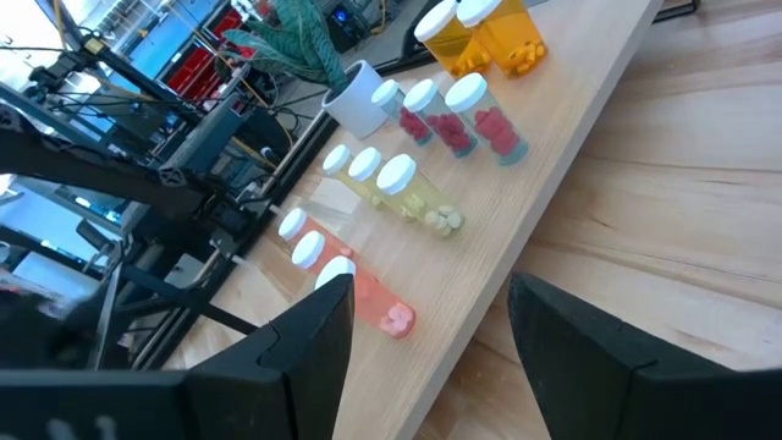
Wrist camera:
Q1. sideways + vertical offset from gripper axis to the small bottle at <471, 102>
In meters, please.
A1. 0.036 meters to the right; 0.040 meters up

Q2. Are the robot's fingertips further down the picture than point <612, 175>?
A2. Yes

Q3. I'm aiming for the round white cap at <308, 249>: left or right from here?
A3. Left

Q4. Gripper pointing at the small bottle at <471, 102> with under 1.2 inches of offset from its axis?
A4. No

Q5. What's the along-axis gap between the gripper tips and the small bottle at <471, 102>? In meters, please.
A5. About 0.158 meters

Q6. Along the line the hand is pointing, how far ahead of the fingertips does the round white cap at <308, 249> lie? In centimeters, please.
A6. About 14.5 centimeters

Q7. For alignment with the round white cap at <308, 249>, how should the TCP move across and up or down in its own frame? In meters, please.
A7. 0.068 meters to the left; 0.054 meters down

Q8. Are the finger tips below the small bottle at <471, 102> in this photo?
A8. Yes

